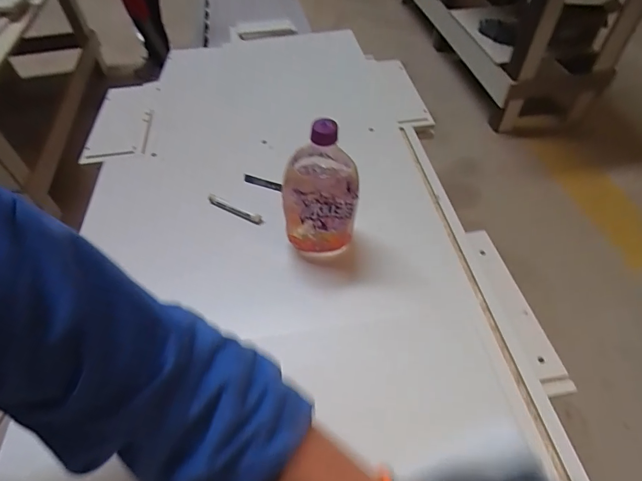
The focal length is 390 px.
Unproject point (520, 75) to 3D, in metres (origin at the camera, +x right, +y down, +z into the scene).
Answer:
(0.937, -0.775, 1.812)

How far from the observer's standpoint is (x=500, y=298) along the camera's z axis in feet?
2.586

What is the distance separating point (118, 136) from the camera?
117.0 cm

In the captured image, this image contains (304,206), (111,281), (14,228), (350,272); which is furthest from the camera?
(350,272)

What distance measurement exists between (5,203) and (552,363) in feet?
2.590

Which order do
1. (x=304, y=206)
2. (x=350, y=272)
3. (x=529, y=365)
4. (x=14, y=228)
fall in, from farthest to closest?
(x=529, y=365) → (x=350, y=272) → (x=304, y=206) → (x=14, y=228)

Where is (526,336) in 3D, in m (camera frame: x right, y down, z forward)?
(0.386, 0.180, 0.724)

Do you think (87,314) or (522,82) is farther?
(522,82)

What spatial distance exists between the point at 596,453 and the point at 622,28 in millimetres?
1859

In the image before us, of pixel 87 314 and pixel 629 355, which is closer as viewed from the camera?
pixel 87 314

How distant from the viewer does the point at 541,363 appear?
0.689 m

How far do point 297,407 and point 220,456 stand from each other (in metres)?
0.069

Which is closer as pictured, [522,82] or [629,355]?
[629,355]

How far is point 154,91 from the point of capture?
3.678 ft

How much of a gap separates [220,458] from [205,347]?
0.073 metres

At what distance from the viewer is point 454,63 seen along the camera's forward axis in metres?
2.542

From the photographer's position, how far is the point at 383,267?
54.8cm

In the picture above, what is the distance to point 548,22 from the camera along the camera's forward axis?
1630 mm

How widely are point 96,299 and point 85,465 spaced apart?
0.131 meters

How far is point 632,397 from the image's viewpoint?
147.3 centimetres

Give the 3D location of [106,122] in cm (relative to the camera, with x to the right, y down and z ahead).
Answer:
(-64.7, -35.6, 116.6)

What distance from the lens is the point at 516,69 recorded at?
181.3cm

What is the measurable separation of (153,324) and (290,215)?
27.6 cm
